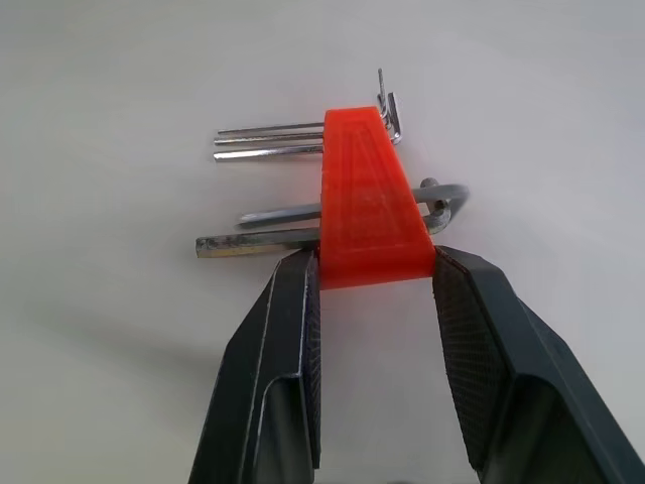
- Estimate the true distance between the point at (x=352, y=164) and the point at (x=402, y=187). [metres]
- roughly 0.014 metres
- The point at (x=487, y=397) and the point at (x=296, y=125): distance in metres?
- It comes to 0.105 metres.
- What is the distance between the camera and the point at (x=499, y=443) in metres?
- About 0.063 metres.
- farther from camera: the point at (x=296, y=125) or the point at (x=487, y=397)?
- The point at (x=296, y=125) sits farther back.
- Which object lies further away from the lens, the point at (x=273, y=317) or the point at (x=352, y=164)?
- The point at (x=352, y=164) is farther.
